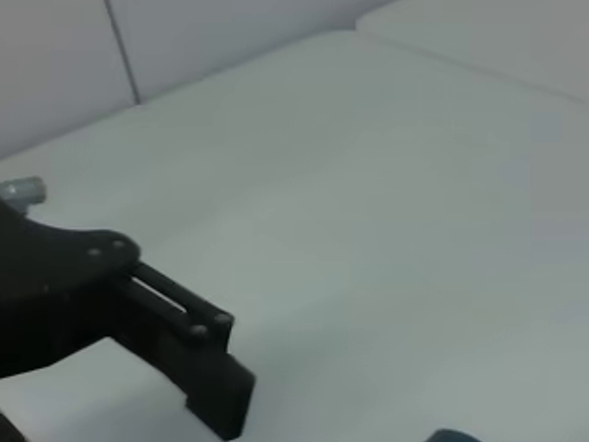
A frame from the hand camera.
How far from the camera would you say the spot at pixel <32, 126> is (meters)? Its depth is about 0.883 meters.
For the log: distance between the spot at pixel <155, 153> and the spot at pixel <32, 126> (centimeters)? I get 13.6 centimeters.
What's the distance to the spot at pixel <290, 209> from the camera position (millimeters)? Its depth is about 661 millimeters.
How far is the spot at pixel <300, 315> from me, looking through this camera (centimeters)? 55.0 centimeters.
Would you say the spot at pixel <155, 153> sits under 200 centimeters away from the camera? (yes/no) yes
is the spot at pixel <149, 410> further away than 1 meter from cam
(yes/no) no
